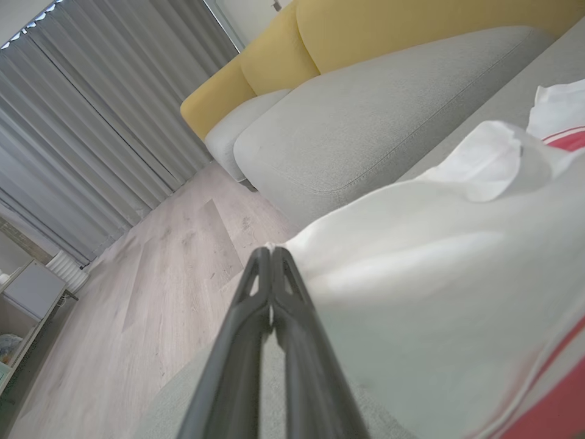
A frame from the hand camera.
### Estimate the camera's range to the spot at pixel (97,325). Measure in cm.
166.9 cm.

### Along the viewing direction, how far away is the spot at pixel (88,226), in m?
3.162 m.

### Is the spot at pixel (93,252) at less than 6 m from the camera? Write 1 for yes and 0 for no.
1

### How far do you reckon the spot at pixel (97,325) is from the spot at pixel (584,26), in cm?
220.2 cm.

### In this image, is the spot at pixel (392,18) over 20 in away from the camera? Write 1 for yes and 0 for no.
1

